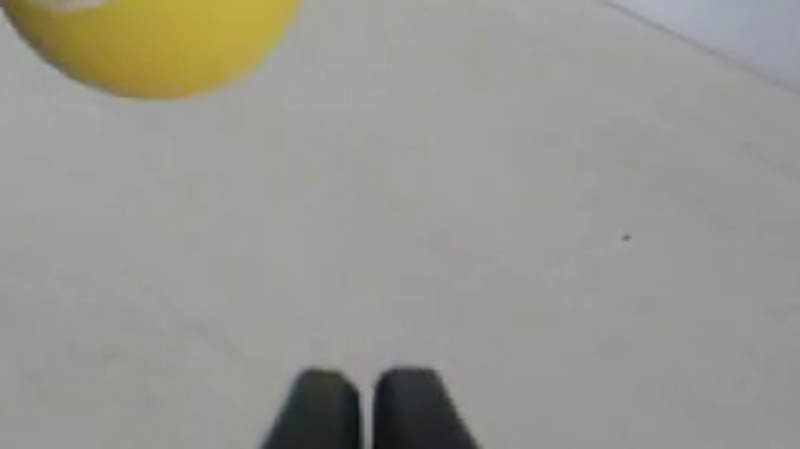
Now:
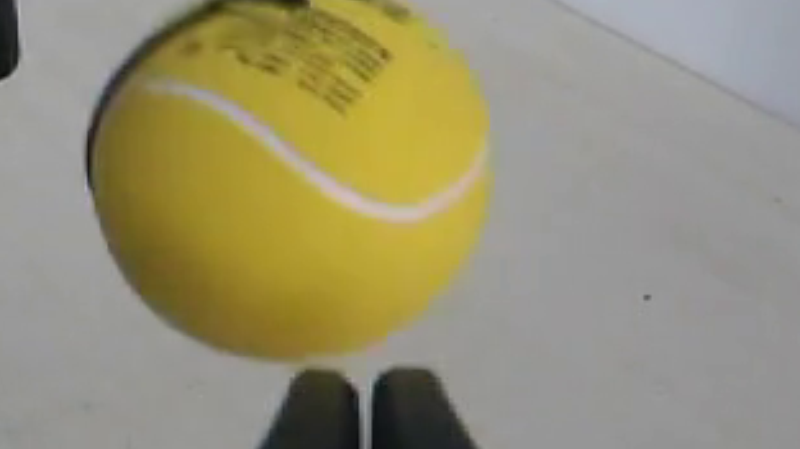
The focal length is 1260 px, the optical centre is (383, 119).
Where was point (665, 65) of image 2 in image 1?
[638, 23]
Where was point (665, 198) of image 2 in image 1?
[643, 148]
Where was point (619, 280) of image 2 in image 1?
[602, 225]
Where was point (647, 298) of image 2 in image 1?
[629, 241]
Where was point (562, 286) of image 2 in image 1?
[549, 232]
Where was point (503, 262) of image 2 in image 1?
[492, 212]
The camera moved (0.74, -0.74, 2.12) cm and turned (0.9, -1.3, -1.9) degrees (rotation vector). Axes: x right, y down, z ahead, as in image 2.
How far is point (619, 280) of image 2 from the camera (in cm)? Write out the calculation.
In image 1: (602, 225)
Lens distortion: small
With the camera's turn undone = (602, 225) rotated by (-0.9, 1.3, 1.9) degrees = (628, 253)
Shift in y = 253 - 280 = -27 px
Pixels from centre = 253 - 119 = 134 px
Depth = (focal length * move down - pixels from centre * move ahead) / shift = (1260 * (-0.74) - 134 * 2.12) / (-27) = (-932.4 - 284.08) / (-27) = -1216.48 / (-27) = 45.1 cm
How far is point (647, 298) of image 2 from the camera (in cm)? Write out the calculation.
In image 1: (629, 241)
Lens distortion: small
With the camera's turn undone = (629, 241) rotated by (-0.9, 1.3, 1.9) degrees = (655, 270)
Shift in y = 270 - 298 = -28 px
Pixels from centre = 270 - 119 = 151 px
Depth = (focal length * move down - pixels from centre * move ahead) / shift = (1260 * (-0.74) - 151 * 2.12) / (-28) = (-932.4 - 320.12) / (-28) = -1252.52 / (-28) = 44.7 cm
